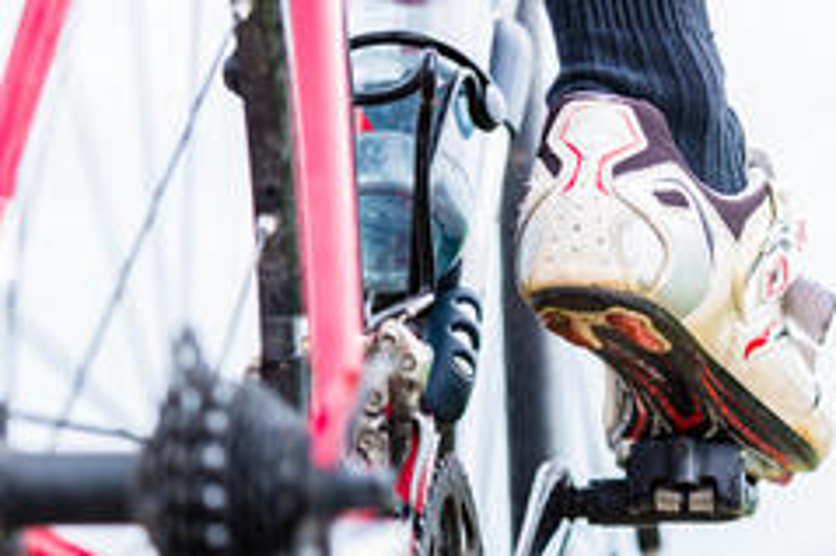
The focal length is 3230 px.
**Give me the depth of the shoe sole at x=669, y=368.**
The camera is 1.31m from the shoe sole at x=669, y=368.

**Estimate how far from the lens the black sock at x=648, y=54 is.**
1.31m, roughly.

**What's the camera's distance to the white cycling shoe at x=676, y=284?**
I'd say 1.27m.

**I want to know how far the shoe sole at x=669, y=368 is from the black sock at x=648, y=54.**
Somewhere around 0.13m.

